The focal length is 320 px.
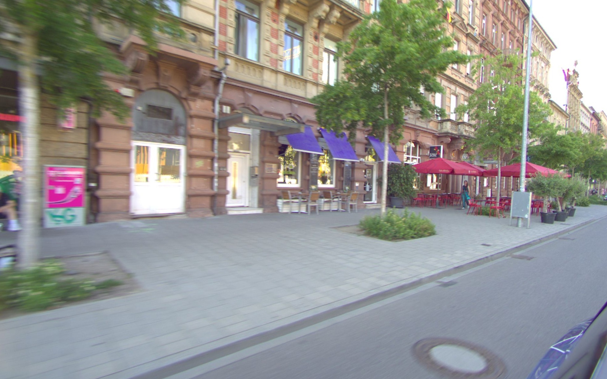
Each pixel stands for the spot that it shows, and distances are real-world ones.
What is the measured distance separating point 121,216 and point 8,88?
378cm

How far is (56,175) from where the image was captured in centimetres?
753

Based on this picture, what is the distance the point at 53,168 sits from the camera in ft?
24.6

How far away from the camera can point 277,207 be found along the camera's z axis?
41.4 ft

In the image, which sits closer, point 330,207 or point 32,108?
point 32,108

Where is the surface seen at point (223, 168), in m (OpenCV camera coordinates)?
(-2.77, -0.70, 11.13)

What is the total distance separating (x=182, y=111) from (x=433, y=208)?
12.6 m

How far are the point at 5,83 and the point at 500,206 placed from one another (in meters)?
17.2

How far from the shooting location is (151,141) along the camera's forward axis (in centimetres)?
955

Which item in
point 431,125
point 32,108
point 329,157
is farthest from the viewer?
point 431,125

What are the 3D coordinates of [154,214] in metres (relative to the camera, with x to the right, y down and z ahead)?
(-4.35, 0.69, 9.36)

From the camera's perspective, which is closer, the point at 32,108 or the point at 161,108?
the point at 32,108

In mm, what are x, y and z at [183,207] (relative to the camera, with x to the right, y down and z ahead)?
(-3850, 556, 10285)

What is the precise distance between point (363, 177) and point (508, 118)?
6.88 meters

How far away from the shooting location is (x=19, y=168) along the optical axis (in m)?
7.85

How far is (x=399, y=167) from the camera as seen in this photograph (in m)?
17.3

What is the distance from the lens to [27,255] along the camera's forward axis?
16.8ft

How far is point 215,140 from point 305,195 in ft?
15.5

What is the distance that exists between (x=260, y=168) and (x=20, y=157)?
6.92 meters

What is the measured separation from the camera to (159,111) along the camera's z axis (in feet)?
32.3

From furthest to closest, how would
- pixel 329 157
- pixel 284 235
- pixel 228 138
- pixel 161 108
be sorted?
pixel 329 157
pixel 228 138
pixel 161 108
pixel 284 235

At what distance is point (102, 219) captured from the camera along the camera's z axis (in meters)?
8.48

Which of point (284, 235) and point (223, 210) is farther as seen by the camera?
point (223, 210)
